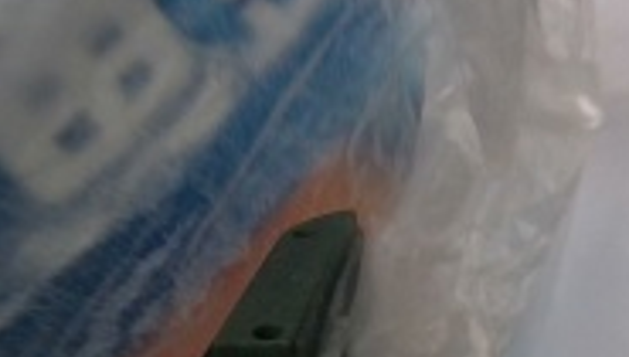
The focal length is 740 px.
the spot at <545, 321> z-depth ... 22.2 cm
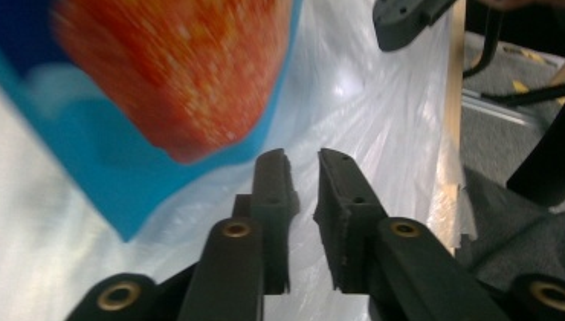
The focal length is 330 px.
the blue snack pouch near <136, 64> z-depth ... 7.5 cm
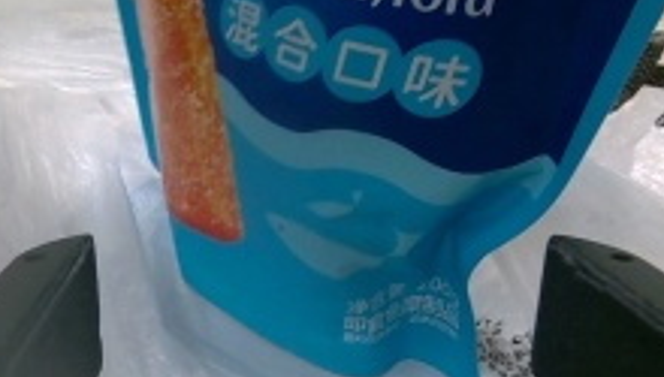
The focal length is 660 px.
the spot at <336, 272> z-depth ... 16.6 cm
